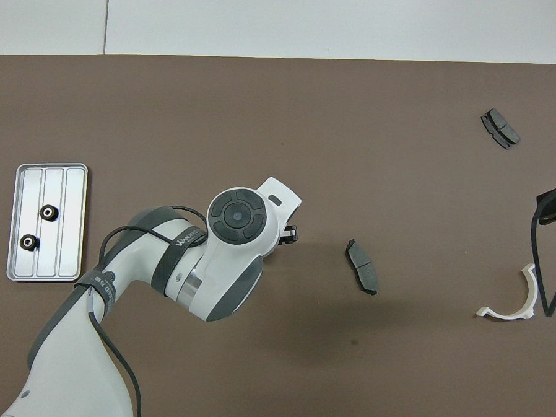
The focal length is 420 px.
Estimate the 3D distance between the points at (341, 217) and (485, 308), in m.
0.34
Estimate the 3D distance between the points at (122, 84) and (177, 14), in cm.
19.9
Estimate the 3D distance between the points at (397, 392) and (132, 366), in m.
0.53
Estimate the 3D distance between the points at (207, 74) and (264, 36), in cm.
15.3
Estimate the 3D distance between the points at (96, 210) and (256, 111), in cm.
39.3
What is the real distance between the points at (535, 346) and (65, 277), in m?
0.95
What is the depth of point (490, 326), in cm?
85.5
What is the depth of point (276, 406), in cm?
83.0
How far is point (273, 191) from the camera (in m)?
0.66
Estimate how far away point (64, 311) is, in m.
0.45
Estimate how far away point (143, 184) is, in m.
0.89
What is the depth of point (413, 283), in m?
0.87
